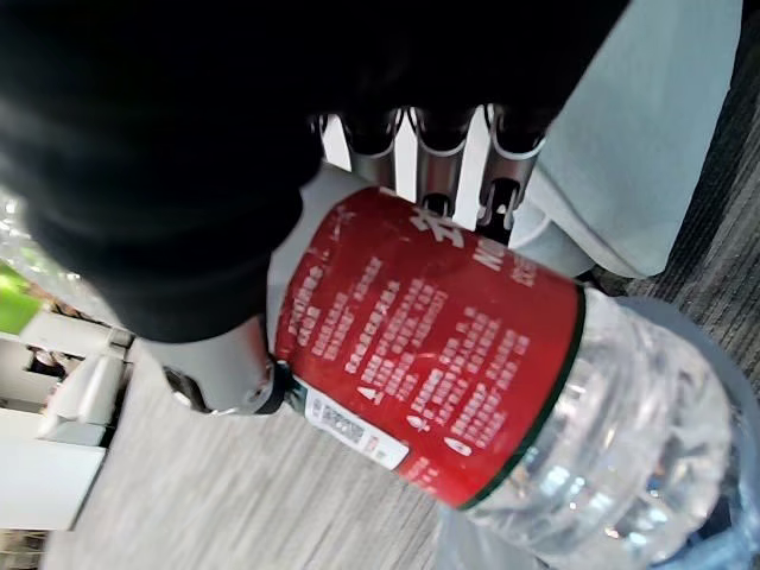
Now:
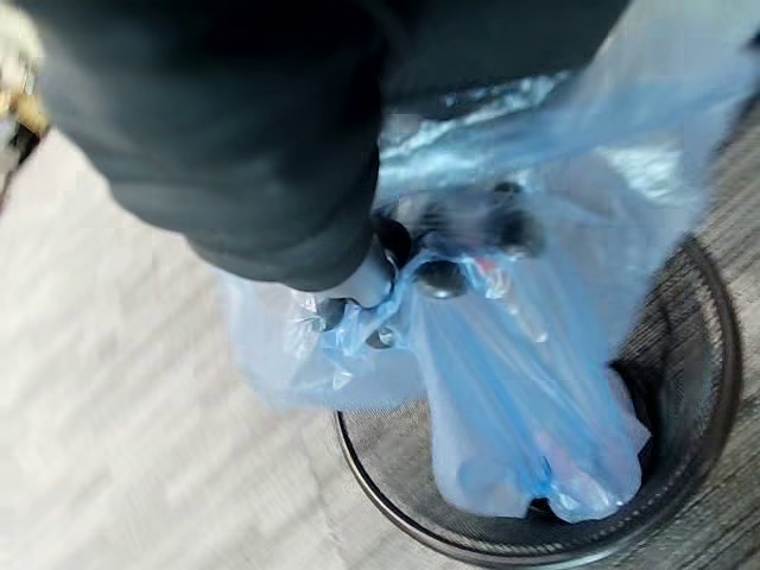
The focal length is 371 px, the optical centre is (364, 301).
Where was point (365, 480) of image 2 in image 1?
out of view
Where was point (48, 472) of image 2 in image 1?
out of view
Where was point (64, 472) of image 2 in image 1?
out of view
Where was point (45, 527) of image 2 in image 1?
out of view
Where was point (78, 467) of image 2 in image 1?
out of view
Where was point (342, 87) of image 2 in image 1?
on the gripper
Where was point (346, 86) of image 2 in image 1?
on the gripper
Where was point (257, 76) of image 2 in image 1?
on the gripper
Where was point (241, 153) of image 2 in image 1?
on the gripper
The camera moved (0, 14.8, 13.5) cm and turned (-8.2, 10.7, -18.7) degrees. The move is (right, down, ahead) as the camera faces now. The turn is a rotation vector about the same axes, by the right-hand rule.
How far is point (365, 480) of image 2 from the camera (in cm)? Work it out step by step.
In image 1: out of view, so can't triangulate
Estimated depth ≈ 39.4 cm
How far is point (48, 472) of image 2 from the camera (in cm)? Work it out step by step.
In image 1: out of view, so can't triangulate
Estimated depth ≈ 85.2 cm
